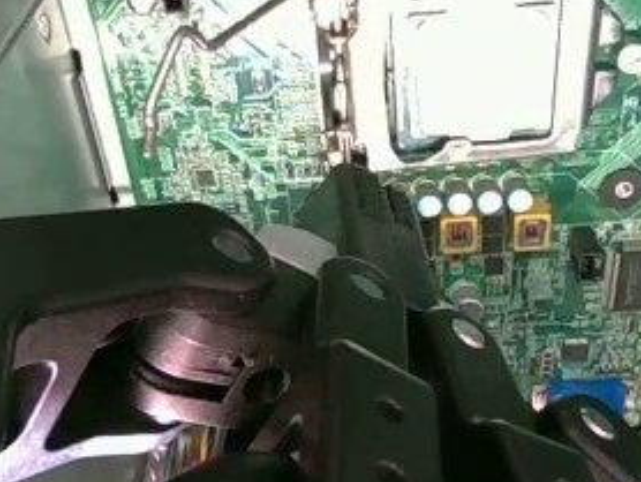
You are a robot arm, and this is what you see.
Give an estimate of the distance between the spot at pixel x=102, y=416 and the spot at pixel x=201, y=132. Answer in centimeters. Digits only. 13.0
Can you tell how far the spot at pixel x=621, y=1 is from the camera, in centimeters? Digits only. 20.7
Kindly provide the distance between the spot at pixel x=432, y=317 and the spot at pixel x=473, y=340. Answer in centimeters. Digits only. 0.6
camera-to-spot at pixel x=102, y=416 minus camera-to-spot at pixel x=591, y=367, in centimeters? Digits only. -16.6
